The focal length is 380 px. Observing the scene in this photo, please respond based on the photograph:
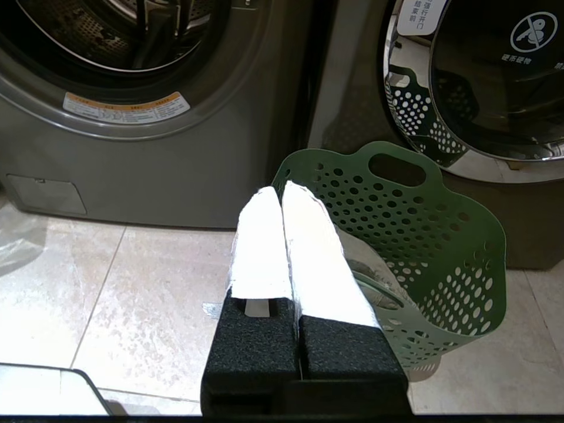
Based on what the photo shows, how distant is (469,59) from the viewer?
0.59 meters

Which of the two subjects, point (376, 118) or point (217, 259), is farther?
point (217, 259)

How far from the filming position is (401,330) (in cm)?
58.5

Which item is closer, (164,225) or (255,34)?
(255,34)

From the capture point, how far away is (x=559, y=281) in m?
1.01

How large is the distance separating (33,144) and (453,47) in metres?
0.80

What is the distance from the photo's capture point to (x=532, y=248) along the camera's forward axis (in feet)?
3.09

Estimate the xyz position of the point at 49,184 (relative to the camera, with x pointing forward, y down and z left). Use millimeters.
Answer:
(833, -64, 541)

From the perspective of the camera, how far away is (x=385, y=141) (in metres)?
0.69

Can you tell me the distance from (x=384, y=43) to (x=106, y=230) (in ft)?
2.48

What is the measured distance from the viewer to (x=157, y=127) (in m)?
0.73

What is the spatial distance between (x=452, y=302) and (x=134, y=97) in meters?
0.72

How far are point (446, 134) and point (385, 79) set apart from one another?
0.517ft

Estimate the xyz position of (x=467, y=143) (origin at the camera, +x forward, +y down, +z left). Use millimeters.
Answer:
(687, -119, -321)

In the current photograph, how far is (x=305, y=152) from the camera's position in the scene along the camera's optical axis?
741 millimetres

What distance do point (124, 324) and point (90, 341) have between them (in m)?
0.07

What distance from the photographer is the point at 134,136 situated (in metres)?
0.73

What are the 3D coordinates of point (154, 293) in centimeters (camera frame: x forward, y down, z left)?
(84.2, 18.7, 29.2)

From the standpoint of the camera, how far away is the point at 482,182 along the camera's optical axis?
2.488 ft

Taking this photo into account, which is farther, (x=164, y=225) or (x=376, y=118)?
(x=164, y=225)

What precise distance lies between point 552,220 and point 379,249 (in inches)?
14.66
